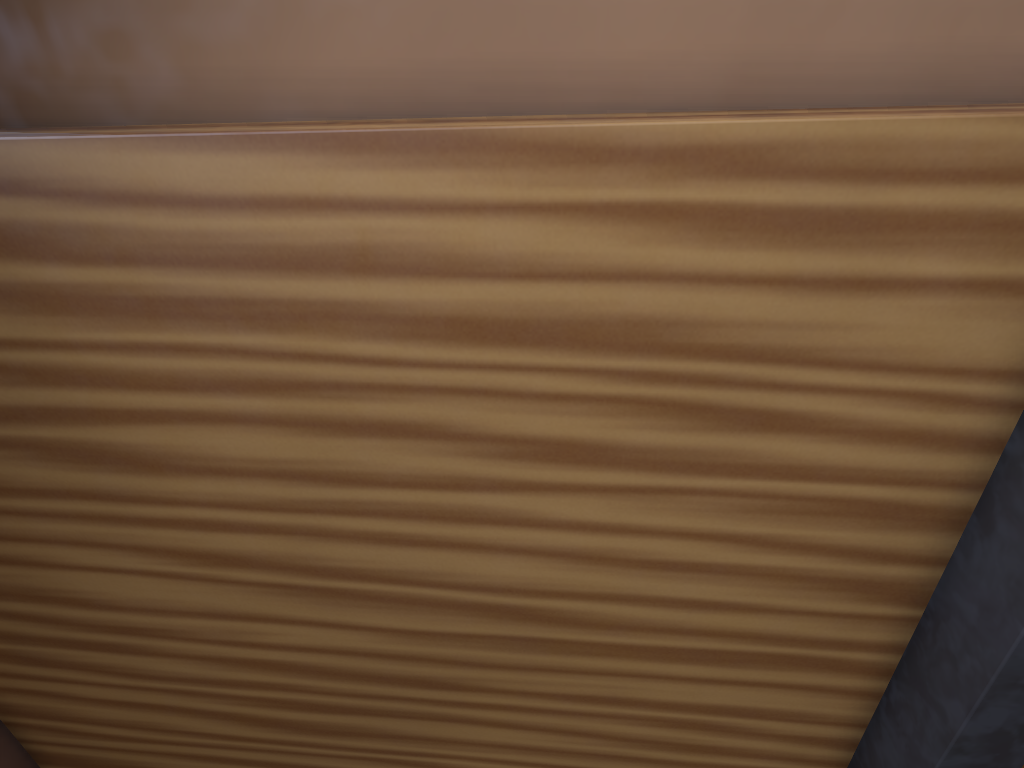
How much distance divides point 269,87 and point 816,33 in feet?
1.252

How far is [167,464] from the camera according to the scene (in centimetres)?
53.1

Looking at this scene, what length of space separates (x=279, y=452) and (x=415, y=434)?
0.422 feet

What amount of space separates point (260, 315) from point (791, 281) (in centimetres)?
39.2

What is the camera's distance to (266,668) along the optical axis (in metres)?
0.681

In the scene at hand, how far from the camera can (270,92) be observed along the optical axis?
42.4 cm

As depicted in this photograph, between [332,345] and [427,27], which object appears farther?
[332,345]

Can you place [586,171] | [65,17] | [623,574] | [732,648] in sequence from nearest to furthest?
1. [586,171]
2. [65,17]
3. [623,574]
4. [732,648]

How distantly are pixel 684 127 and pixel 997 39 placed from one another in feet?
0.716

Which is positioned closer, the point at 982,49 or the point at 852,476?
the point at 982,49

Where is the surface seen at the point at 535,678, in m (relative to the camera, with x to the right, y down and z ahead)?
(0.027, 0.332, 0.648)

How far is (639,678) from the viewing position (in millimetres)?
632

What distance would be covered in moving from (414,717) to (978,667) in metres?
0.584

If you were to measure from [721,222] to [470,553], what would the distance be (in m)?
0.370

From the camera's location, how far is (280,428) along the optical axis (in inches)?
19.64

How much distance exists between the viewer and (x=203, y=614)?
639 mm

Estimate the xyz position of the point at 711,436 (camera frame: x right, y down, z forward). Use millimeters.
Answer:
(162, 43, 466)

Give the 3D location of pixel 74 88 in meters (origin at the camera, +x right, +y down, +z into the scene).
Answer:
(-0.330, -0.223, 0.433)

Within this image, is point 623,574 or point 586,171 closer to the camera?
point 586,171

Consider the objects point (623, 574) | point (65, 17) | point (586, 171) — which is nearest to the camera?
point (586, 171)

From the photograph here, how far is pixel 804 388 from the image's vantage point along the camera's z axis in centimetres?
43.8

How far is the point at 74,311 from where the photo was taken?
0.457 metres

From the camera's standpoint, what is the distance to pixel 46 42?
1.375ft
